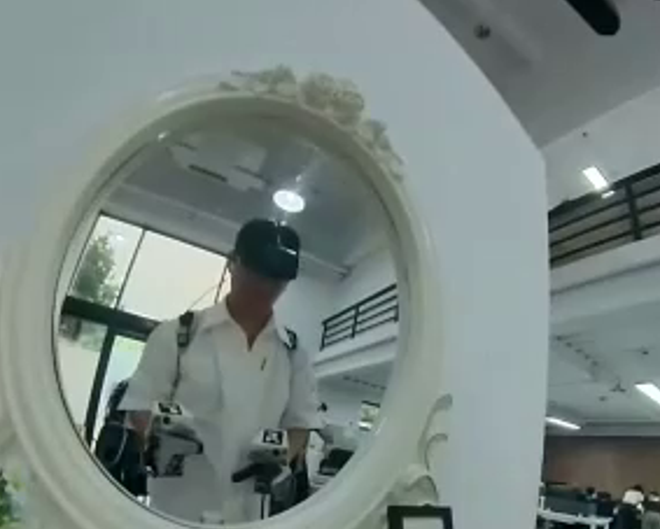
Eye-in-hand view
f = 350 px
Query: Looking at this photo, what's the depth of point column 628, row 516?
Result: Around 3169 mm.
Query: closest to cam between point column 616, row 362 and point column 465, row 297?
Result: Point column 465, row 297 is the nearer one.
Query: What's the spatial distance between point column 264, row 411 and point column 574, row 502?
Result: roughly 6039 mm
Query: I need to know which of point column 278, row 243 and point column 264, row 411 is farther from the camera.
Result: Point column 278, row 243, by depth.
